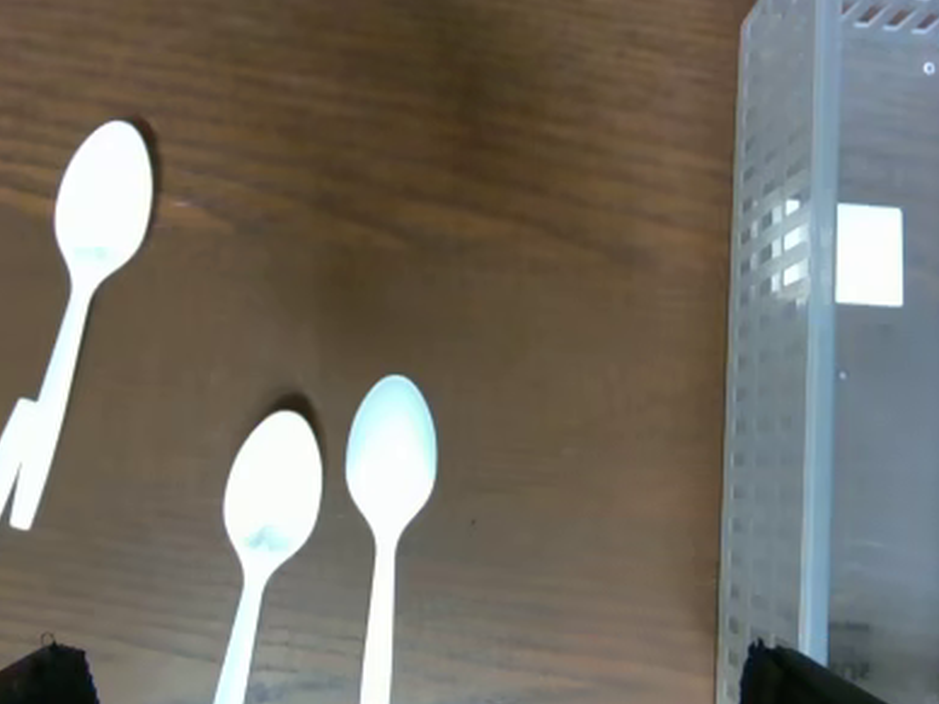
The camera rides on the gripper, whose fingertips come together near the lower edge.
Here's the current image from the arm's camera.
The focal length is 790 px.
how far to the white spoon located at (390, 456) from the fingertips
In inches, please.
9.1 in
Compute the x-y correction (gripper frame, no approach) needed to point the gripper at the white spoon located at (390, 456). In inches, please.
left 0.3 in / down 3.4 in
